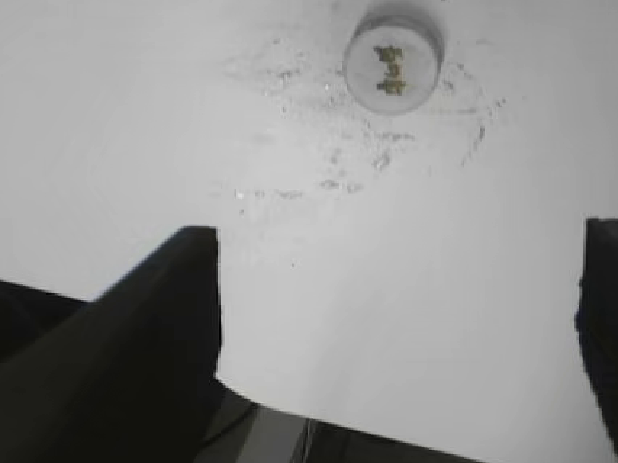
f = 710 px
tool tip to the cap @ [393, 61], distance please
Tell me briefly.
approx 0.10 m
